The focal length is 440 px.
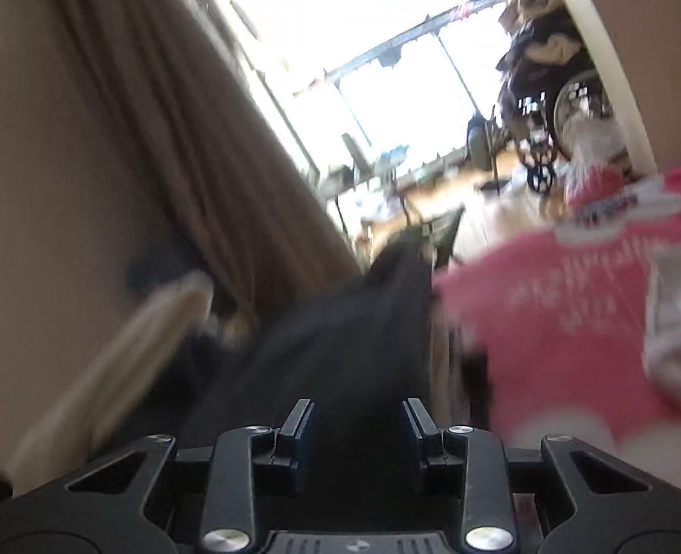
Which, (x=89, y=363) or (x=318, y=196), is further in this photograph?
(x=318, y=196)

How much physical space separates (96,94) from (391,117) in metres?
2.030

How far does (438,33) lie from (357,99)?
0.734 metres

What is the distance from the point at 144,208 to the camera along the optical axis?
5.475 ft

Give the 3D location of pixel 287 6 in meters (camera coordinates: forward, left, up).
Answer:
(2.746, 0.388, 1.894)

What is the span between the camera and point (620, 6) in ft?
3.491

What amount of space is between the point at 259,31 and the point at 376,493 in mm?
2874

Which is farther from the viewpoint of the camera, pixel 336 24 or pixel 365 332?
pixel 336 24

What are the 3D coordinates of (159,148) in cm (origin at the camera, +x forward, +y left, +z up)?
(148.8, 64.9, 46.5)

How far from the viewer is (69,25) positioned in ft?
4.342

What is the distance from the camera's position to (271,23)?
277.8 centimetres

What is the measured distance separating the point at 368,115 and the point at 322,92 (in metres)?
0.365

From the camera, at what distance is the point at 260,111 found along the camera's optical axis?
1.459 m

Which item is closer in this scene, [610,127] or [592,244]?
[592,244]

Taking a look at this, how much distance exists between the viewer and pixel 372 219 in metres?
2.673

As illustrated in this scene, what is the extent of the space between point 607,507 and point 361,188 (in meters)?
2.048

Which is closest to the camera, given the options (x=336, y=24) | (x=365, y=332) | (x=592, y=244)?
(x=365, y=332)

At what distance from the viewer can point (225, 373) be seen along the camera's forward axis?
38.1 cm

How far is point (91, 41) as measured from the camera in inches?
53.26

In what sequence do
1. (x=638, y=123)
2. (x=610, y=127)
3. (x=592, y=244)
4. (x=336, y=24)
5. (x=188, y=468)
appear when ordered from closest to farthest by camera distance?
(x=188, y=468) → (x=592, y=244) → (x=638, y=123) → (x=610, y=127) → (x=336, y=24)

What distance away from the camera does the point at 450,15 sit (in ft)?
8.531

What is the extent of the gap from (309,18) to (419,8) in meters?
0.752

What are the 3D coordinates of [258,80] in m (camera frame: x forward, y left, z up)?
(2.304, 0.455, 1.088)
